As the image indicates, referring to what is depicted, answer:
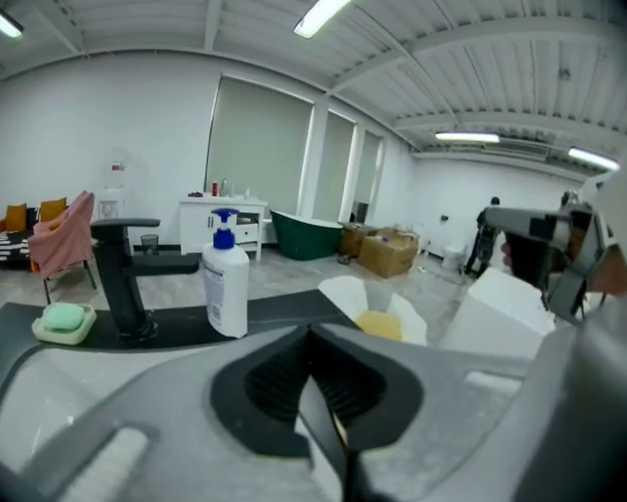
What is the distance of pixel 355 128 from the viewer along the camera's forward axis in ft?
9.500

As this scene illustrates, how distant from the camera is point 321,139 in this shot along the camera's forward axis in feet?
8.341

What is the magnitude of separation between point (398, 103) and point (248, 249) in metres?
3.458

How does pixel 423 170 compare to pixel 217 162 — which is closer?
pixel 217 162

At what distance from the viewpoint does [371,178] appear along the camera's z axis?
142.31 inches

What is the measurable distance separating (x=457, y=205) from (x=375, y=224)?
6.613 feet

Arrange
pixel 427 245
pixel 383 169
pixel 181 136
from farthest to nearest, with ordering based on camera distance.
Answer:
pixel 427 245, pixel 383 169, pixel 181 136

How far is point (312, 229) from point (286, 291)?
37.70 inches

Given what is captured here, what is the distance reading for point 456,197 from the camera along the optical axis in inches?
130.96

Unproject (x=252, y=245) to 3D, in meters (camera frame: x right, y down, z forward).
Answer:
(-0.775, -0.069, 2.128)

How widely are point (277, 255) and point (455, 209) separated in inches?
159.86

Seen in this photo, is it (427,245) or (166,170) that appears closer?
(166,170)

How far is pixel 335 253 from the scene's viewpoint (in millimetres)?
3014

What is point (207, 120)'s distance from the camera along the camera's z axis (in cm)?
167.8

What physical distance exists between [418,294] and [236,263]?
238.6cm

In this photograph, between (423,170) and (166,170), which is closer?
(166,170)

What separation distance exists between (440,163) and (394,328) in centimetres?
443.1

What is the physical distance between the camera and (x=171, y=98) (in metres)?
1.299

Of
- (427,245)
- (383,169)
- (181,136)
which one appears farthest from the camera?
(427,245)

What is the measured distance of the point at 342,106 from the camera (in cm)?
252.7

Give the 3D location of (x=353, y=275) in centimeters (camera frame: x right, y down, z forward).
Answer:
(54.7, 33.0, 233.3)

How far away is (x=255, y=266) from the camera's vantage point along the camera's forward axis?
6.843 feet

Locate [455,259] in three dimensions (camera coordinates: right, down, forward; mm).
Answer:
(2947, 202, 3099)
